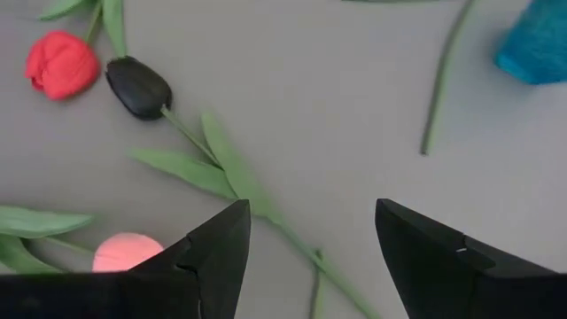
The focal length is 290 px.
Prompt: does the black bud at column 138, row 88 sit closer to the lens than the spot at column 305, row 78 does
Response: Yes.

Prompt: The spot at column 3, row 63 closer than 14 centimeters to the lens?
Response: No.

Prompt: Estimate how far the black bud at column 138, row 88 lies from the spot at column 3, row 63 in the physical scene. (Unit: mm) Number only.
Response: 111

